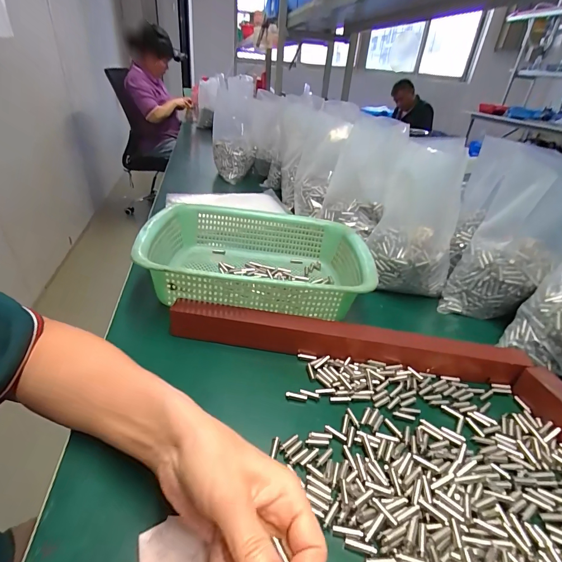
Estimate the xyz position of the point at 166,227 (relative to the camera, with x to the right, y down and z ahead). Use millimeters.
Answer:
(-168, -78, 492)

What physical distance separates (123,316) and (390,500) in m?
0.336

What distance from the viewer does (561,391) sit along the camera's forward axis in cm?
33.2

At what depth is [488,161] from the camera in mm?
540

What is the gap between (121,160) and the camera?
6.955 feet

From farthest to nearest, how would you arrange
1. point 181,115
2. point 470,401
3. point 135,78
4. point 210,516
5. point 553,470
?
1. point 181,115
2. point 135,78
3. point 470,401
4. point 553,470
5. point 210,516

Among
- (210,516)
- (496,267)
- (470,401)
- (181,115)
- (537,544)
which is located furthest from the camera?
(181,115)

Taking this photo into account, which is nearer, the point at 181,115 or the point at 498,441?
the point at 498,441

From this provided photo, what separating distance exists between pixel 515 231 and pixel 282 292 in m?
0.312

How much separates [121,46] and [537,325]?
2.109 metres

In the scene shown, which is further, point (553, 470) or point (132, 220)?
point (132, 220)

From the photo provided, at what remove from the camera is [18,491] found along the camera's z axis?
0.394 metres

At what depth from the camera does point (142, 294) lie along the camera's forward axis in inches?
15.99

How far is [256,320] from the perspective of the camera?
1.223ft

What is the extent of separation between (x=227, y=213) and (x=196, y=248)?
0.076m

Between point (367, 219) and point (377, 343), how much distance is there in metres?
0.267

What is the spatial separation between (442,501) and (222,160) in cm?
87.0

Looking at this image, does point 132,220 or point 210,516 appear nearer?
point 210,516

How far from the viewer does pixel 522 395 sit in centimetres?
36.3

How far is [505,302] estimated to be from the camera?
462 millimetres

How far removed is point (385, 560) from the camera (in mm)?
224

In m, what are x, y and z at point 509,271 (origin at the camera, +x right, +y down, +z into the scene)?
(0.303, -0.013, 0.447)

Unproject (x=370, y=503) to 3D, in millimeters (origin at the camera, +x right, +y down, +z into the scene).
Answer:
(67, 166, 251)
